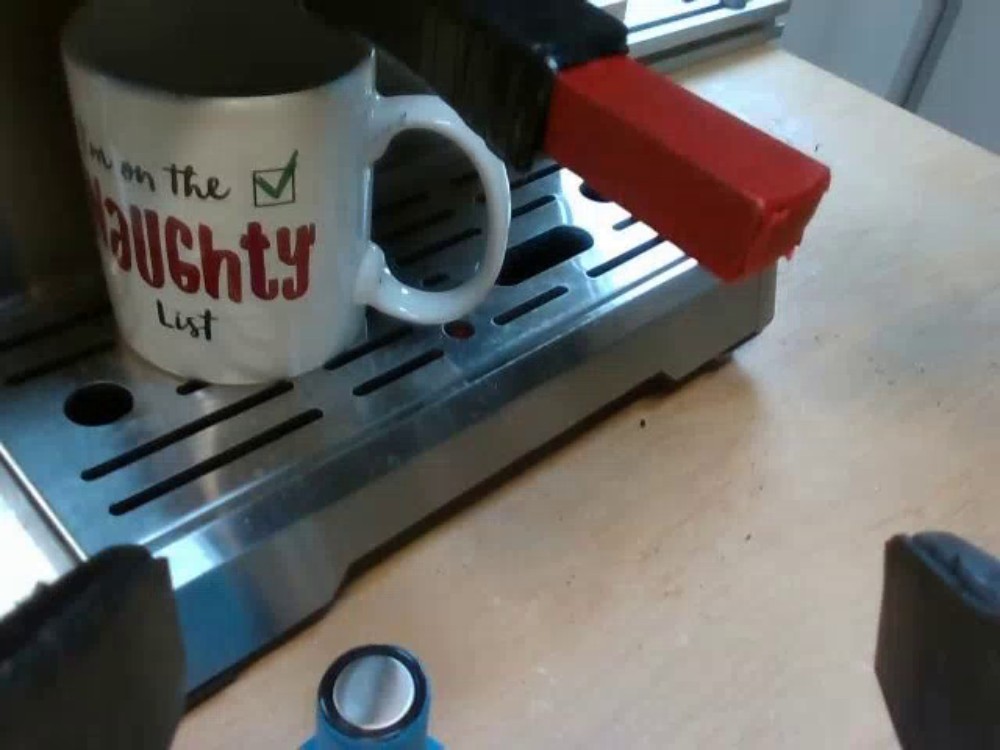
Prompt: Scanning the photo from the right edge inward, does the mug show up later than the red-ended holder handle? Return JSON.
Response: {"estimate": "yes"}

Prompt: If a plate must go to the right of both the red-ended holder handle and the mug in the image, which one must it go beside, the mug or the red-ended holder handle? Return JSON.
Response: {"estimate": "the red-ended holder handle"}

Prompt: If an ultrasonic sensor beside the lens pinged both, which echo would return first: the red-ended holder handle or the mug? Return JSON.
Response: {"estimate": "the red-ended holder handle"}

Prompt: Assuming the mug and the red-ended holder handle were identical in real size, which would cover more pixels, the mug or the red-ended holder handle? Return JSON.
Response: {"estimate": "the red-ended holder handle"}

